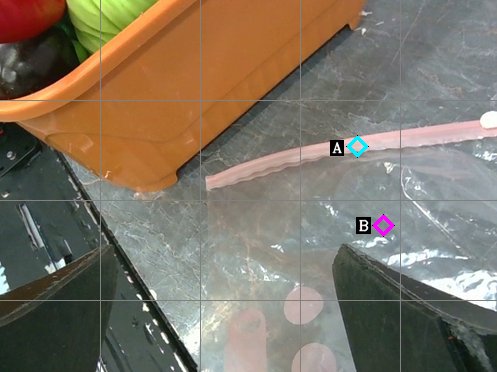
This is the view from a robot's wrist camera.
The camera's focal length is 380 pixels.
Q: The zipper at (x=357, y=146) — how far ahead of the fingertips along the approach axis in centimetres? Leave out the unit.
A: 17.0
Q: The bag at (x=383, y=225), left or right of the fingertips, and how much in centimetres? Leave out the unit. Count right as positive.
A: 12.5
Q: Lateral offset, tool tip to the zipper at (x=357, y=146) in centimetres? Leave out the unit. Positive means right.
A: 11.5
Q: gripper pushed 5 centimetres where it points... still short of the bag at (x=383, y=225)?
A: yep
